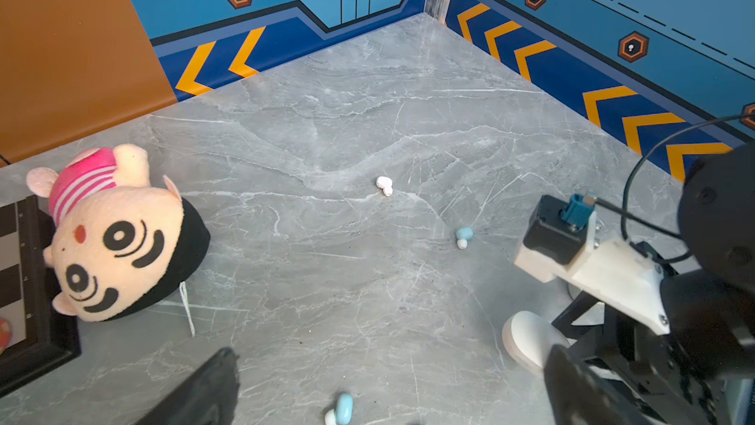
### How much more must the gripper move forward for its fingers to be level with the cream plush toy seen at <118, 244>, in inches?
6 inches.

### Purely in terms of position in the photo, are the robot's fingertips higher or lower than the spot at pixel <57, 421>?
Higher.

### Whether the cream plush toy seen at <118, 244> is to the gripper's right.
No.

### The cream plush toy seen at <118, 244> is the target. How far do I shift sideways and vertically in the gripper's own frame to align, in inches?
Left: 9 inches, down: 3 inches.

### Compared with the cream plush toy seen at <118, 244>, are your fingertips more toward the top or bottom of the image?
Bottom.

